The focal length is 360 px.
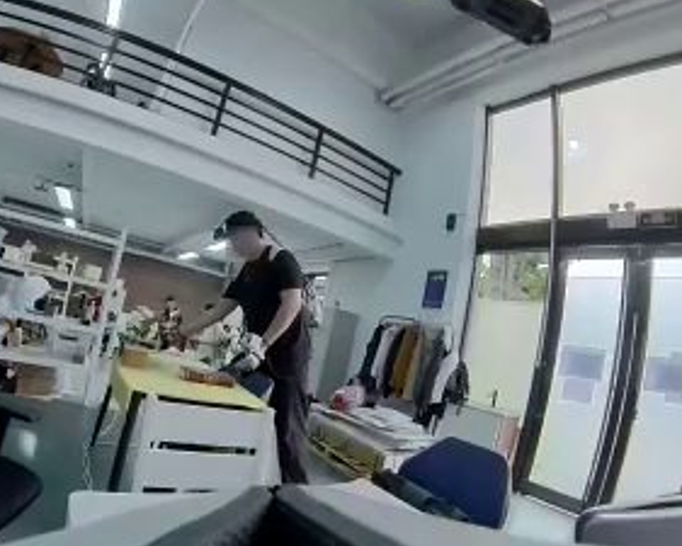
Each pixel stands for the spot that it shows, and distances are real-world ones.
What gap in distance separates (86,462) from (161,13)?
5.64m

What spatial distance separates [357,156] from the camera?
495.4 centimetres

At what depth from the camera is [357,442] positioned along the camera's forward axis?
2.87m

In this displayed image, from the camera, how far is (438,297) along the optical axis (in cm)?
425.3

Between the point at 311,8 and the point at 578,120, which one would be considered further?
the point at 311,8

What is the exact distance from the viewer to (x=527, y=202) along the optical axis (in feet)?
13.15

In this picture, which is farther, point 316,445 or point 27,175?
point 27,175

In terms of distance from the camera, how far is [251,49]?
162.24 inches

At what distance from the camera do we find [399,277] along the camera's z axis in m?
4.78

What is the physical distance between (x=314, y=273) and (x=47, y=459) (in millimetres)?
4922

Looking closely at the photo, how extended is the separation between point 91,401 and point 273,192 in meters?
2.87

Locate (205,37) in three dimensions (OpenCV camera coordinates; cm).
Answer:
(-150.1, -285.0, 380.5)

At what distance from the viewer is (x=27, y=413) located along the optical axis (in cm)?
85.0

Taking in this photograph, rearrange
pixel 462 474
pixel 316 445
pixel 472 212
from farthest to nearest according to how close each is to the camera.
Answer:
pixel 472 212, pixel 316 445, pixel 462 474

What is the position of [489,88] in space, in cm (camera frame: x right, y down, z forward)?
(192.8, -234.9, 445.1)

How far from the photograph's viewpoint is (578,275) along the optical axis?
11.335 ft

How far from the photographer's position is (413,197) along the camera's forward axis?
4.99 metres

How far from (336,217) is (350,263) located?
51.96 inches

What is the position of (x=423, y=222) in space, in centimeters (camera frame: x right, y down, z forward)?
(105.6, -65.4, 472.7)

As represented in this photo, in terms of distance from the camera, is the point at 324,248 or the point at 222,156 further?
the point at 324,248

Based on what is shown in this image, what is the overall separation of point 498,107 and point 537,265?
2.22 meters

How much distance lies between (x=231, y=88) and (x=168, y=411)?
3.91 m

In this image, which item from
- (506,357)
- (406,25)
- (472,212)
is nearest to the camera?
(506,357)
